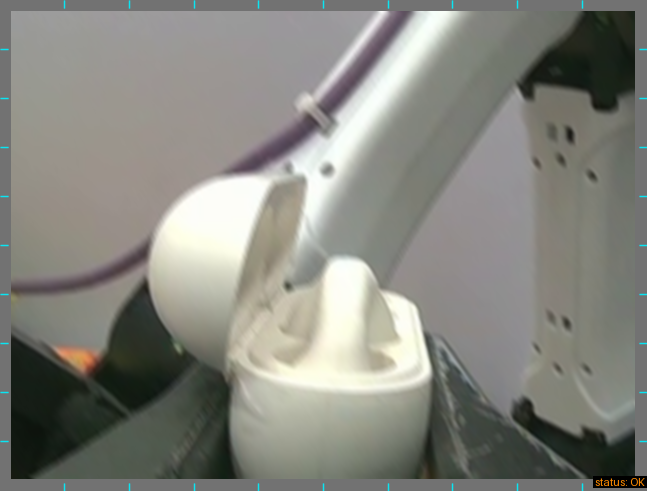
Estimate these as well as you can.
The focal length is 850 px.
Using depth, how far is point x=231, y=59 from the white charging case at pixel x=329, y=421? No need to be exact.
74 cm
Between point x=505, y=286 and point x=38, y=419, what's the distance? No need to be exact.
59 cm
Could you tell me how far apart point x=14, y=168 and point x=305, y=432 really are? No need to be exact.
86 cm
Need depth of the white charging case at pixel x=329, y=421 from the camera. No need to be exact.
10 cm
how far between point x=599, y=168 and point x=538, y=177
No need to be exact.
4 cm
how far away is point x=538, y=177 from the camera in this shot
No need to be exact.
43 cm
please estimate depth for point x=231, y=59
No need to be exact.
80 cm
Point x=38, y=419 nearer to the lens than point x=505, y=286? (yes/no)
Yes
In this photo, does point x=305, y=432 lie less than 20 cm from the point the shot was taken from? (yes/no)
Yes
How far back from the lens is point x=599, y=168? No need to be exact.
40 cm
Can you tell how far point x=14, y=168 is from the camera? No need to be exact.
89 cm
